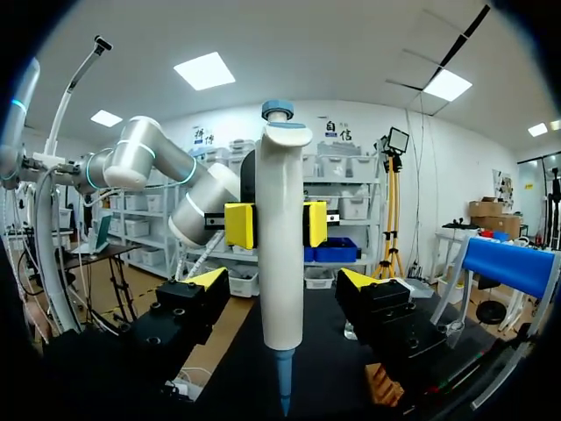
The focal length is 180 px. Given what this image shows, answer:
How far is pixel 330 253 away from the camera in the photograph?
170.1 centimetres

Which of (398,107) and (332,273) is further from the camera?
(398,107)

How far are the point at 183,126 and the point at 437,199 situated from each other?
14.000 feet

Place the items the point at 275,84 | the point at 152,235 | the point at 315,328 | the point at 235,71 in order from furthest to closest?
the point at 152,235 → the point at 275,84 → the point at 235,71 → the point at 315,328

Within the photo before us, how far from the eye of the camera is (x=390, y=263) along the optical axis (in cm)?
151.6

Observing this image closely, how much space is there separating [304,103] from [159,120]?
104.41 inches

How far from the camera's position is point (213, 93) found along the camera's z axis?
6.975 feet

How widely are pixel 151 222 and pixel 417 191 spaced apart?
426.1cm

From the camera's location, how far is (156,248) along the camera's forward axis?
93.72 inches

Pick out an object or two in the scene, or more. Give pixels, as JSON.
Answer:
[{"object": "upright white cylindrical pipette", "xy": [282, 264]}]

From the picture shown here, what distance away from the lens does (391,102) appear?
6.828 feet

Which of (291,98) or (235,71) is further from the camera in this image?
(291,98)

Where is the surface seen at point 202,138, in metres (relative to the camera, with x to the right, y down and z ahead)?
(-1.264, -1.042, 2.553)

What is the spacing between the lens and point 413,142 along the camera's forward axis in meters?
2.15

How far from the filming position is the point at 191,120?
102.42 inches

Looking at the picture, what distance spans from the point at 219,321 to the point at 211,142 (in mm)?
2373

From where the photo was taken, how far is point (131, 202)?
219.5 centimetres

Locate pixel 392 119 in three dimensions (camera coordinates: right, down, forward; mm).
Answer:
(1610, -1271, 2201)
